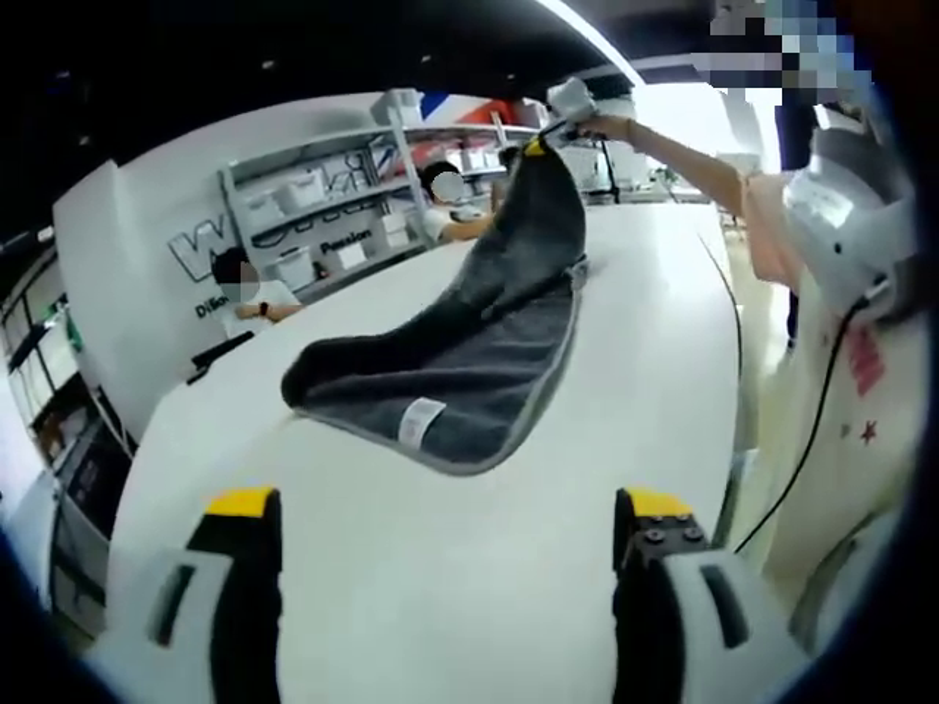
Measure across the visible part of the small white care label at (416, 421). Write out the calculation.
Real size ≈ 4.9 cm
Opposite edges: (403, 444), (431, 399)
Size in pixels = √((431 - 403)² + (444 - 399)²) = 53 px
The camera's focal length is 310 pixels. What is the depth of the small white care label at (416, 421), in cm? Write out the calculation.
Depth = focal length × real size / size in pixels = 310 × 4.9 / 53 = 28.7 cm
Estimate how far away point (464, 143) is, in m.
3.647
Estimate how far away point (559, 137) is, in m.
0.460
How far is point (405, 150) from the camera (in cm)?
246.3
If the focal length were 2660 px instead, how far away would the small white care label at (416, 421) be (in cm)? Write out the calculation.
Depth = focal length × real size / size in pixels = 2660 × 4.9 / 53 = 245.9 cm
